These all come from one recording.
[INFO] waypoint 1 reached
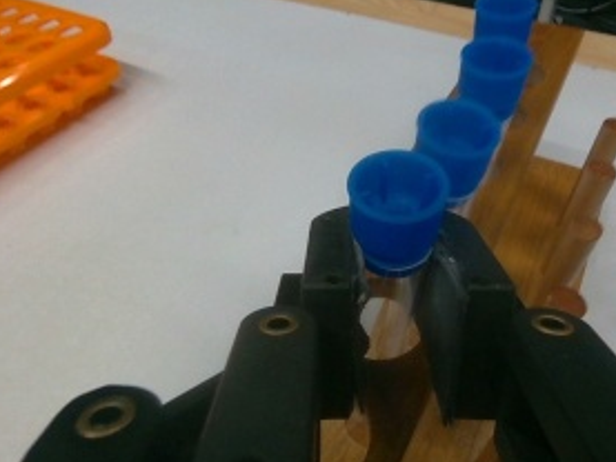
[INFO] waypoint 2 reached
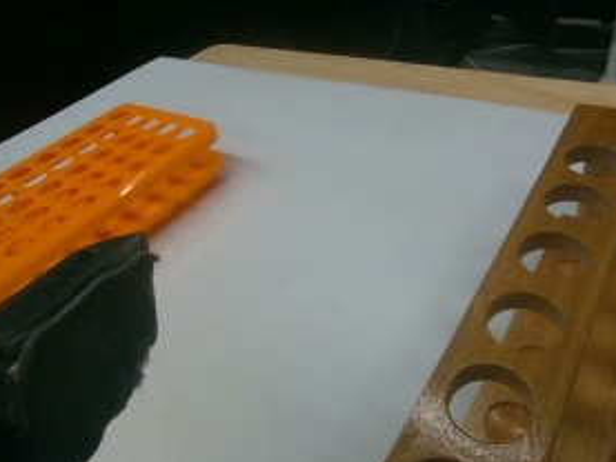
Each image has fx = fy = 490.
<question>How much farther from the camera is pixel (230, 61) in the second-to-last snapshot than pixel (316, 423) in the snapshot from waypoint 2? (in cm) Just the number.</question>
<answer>14.8</answer>
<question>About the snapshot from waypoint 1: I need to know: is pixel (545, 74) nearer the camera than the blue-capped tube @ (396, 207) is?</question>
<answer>No.</answer>
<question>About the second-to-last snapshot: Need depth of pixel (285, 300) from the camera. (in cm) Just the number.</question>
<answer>8.5</answer>
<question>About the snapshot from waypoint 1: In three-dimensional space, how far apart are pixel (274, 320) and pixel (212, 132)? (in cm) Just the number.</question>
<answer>25.7</answer>
